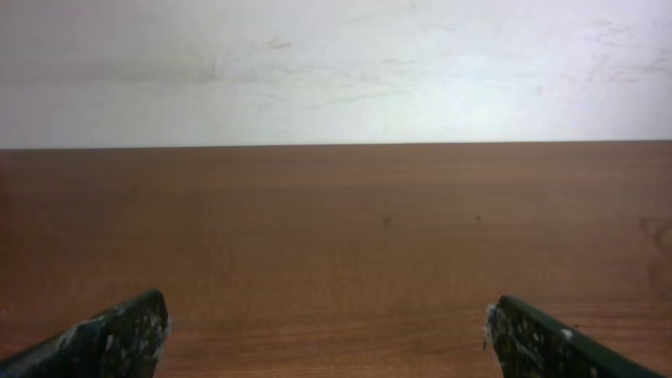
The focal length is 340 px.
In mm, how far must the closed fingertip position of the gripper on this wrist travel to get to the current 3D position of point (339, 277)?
250

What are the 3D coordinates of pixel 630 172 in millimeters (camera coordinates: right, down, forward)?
(473, -28, 545)

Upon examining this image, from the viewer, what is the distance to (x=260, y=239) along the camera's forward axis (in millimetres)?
388

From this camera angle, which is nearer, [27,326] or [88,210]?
[27,326]

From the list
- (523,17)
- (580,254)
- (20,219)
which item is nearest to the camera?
(580,254)

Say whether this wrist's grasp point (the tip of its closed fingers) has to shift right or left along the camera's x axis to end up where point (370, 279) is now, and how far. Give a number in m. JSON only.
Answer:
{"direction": "right", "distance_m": 0.033}

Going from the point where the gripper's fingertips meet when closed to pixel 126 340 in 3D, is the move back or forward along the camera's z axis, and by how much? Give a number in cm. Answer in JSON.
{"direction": "back", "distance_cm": 1.9}

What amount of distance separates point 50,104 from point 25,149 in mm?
104

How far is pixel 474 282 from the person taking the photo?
1.102 feet

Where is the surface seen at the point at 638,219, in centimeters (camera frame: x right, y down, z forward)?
(38.4, 3.8, 43.0)

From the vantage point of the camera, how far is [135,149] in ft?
1.963

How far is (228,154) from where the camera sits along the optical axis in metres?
0.581

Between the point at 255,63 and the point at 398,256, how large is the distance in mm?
388

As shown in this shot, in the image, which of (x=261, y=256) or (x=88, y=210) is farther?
(x=88, y=210)

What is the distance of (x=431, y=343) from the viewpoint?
0.908ft

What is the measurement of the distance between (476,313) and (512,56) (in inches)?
18.18

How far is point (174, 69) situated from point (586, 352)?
620 millimetres

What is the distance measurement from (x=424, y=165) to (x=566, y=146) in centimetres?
29.6

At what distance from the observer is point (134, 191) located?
0.475 m

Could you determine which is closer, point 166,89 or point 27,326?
point 27,326

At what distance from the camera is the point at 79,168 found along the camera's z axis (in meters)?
0.532

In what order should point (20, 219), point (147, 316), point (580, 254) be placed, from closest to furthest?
1. point (147, 316)
2. point (580, 254)
3. point (20, 219)

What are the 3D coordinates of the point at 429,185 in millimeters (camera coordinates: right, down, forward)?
(135, -7, 500)

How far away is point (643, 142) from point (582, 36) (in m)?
0.265

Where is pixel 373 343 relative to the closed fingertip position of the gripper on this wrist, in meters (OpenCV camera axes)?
(0.030, 0.092, 0.182)

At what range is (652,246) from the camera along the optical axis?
1.272ft

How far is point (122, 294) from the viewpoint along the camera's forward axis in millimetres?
318
